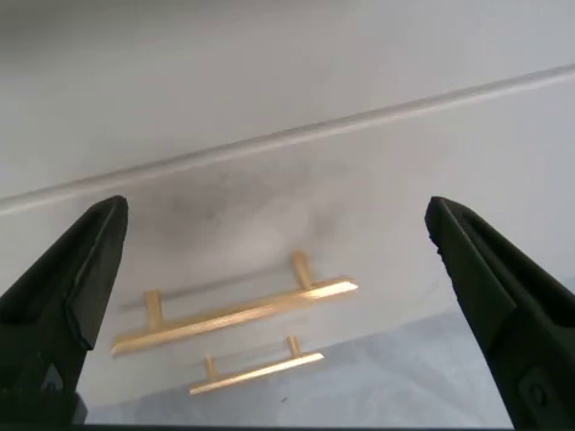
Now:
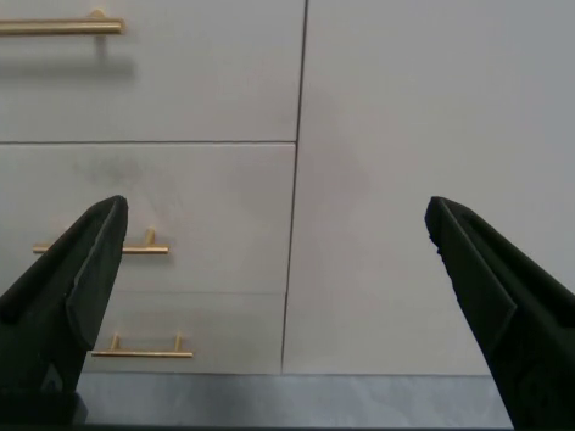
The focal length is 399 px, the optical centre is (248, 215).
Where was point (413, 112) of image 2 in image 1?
out of view
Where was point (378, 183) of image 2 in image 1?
out of view
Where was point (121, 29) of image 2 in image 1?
out of view
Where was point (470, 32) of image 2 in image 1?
out of view
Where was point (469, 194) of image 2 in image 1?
out of view
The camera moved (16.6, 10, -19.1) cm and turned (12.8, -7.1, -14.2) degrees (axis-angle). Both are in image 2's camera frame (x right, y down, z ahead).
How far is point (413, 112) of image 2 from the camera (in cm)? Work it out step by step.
Same point in image 1: out of view, so can't triangulate
Depth by eye ~ 34.6 cm
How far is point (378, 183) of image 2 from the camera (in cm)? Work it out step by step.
Same point in image 1: out of view, so can't triangulate
Depth by eye ~ 40.6 cm
